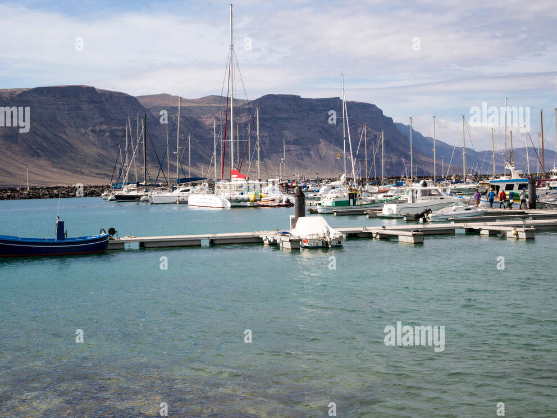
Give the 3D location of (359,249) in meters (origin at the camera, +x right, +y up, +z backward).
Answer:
(4.71, -2.35, -33.73)

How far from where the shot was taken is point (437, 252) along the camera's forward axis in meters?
32.2

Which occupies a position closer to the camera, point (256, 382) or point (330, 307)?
point (256, 382)

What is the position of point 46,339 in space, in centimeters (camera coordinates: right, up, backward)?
(-635, -358, -1538)

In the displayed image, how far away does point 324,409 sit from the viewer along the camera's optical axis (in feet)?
34.2

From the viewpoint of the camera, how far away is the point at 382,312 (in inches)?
710

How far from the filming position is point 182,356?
13.7 m

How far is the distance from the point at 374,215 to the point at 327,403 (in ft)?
159

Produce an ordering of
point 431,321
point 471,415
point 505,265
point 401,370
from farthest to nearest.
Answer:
point 505,265 > point 431,321 > point 401,370 > point 471,415

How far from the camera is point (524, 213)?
48.2 m

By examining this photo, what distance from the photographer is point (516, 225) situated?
4004 centimetres

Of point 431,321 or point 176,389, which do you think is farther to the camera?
point 431,321

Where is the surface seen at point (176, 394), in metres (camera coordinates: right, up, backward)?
(-2.04, -3.68, -11.27)

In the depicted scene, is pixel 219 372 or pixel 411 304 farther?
pixel 411 304

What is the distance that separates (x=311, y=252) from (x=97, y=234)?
28364mm

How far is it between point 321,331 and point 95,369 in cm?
616

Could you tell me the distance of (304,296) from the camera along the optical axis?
20.6 meters

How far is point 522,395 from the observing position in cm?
1101

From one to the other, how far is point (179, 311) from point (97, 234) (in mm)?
37357

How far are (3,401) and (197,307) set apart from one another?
29.2ft

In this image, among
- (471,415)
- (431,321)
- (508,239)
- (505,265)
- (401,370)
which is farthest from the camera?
(508,239)

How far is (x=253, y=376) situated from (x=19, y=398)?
15.5 feet

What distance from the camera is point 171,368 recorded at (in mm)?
12873
